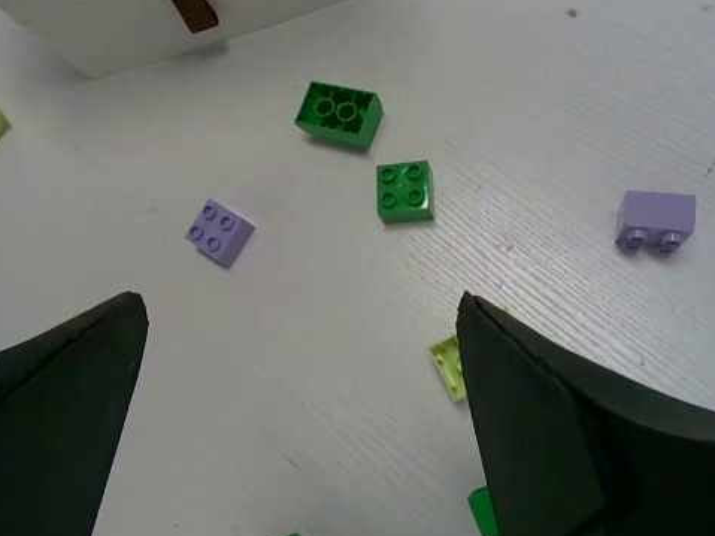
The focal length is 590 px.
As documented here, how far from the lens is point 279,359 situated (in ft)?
1.197

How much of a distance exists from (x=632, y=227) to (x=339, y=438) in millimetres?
195

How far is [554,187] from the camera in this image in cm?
34.6

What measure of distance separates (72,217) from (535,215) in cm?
33.6

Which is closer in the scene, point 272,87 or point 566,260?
point 566,260

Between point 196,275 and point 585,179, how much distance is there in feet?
0.833

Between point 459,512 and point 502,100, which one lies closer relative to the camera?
point 459,512

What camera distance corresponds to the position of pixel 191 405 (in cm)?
37.3

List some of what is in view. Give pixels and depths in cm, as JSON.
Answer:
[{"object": "purple brick", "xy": [656, 220], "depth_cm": 29.7}, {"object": "yellow-green brick", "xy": [448, 368], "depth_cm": 33.3}]

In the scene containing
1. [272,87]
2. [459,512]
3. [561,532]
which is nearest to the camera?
[561,532]

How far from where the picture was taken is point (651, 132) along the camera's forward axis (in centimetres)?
33.8

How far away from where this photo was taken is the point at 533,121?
0.358 m

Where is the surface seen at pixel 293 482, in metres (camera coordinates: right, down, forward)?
(-0.038, 0.125, 0.344)

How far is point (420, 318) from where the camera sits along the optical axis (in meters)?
0.348

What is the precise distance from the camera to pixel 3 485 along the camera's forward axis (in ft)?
0.272

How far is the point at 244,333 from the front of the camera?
14.77 inches

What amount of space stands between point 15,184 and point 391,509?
1.266ft

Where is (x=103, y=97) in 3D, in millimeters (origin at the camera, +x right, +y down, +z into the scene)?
(-207, -139, 459)
